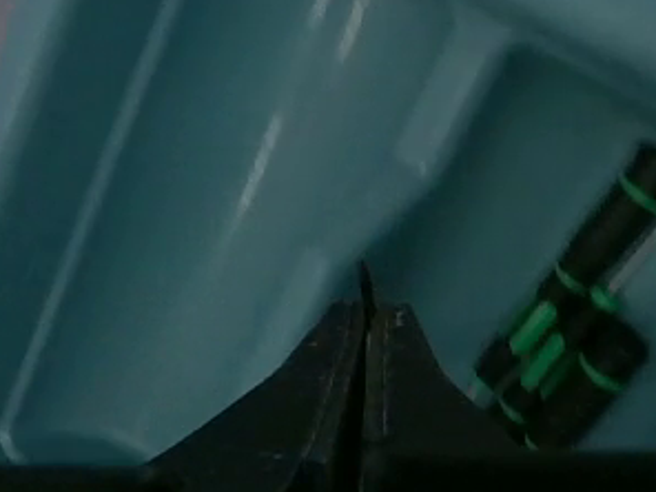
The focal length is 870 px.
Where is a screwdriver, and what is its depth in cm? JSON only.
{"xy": [654, 185], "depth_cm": 25.4}
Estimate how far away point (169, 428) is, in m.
0.363
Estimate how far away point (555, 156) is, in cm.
26.5
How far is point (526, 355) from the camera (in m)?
0.276
